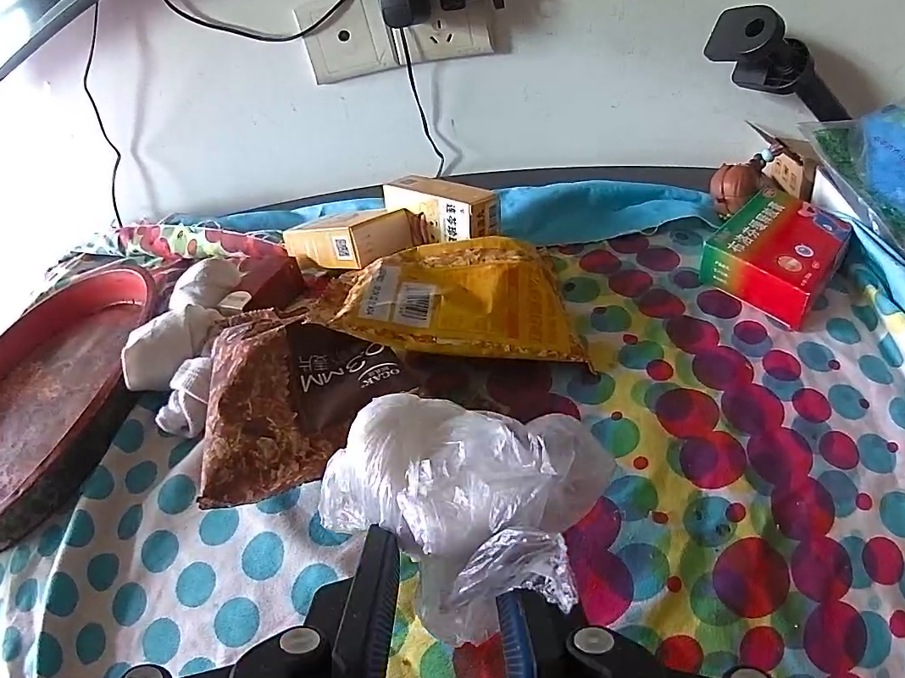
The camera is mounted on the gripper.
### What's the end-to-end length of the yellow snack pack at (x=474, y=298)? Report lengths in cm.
My estimate is 12.4cm.

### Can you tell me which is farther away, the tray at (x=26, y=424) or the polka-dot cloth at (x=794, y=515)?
It's the tray.

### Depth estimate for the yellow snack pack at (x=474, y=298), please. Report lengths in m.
Somewhere near 0.259m.

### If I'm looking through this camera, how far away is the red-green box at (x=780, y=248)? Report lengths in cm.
Roughly 25.5cm from the viewpoint.

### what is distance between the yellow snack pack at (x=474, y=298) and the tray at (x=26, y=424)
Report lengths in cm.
They're about 40.6cm apart.

